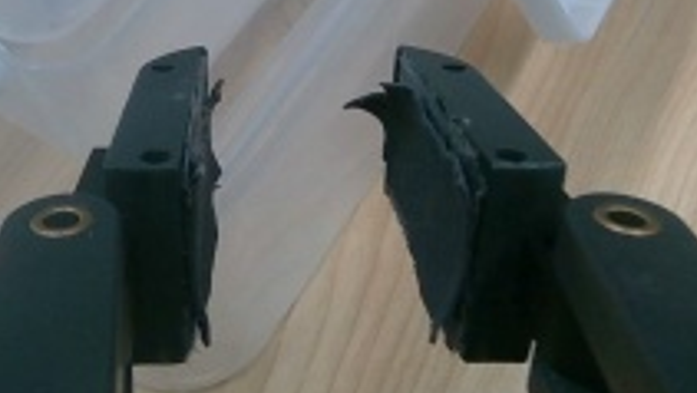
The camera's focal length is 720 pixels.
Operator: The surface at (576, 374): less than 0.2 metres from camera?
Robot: Yep.
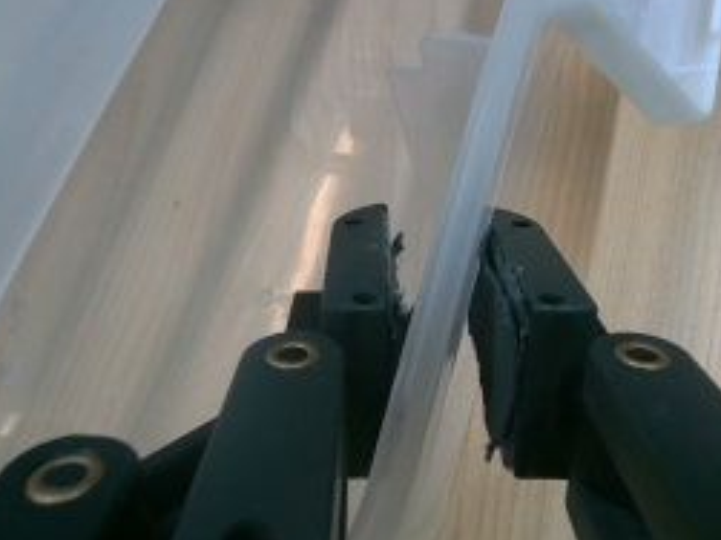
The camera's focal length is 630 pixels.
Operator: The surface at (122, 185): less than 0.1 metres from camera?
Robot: Nope.
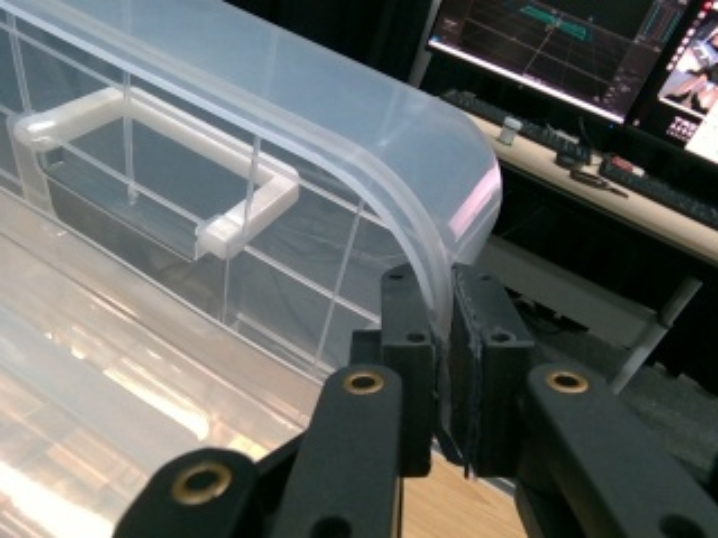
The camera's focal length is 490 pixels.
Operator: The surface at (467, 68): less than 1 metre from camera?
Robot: Nope.
